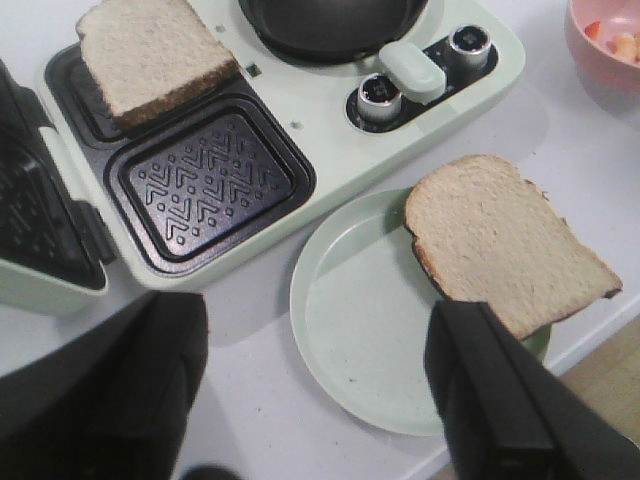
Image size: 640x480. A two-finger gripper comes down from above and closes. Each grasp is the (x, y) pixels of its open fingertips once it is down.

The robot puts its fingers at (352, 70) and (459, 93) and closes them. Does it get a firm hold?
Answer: Yes

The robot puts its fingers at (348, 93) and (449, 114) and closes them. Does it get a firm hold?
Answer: Yes

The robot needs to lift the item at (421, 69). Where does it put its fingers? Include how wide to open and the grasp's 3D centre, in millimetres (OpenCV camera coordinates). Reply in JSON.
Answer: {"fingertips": [[375, 58], [442, 123]], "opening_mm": 79, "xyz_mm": [66, -97, 371]}

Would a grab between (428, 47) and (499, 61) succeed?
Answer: Yes

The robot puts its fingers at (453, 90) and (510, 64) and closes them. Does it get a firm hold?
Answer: No

